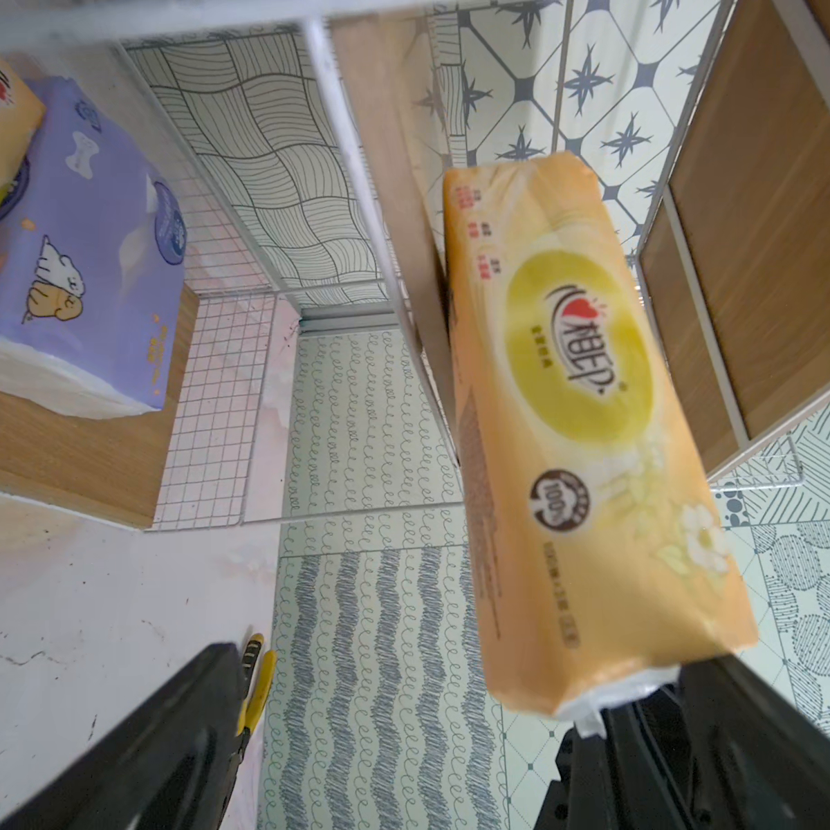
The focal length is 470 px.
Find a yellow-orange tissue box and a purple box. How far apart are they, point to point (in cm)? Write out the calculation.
Yellow-orange tissue box: at (581, 430), depth ~ 8.7 cm
Purple box: at (86, 268), depth ~ 22.4 cm
Difference in the image plane ~ 21.3 cm
Depth difference = 22.4 - 8.7 = 13.7 cm
Distance = sqrt(difference in the image plane**2 + depth difference**2) = sqrt(21.3**2 + 13.7**2) = 25.3 cm
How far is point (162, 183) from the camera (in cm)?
28.1
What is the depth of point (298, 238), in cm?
59.5
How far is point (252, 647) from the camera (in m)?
0.47
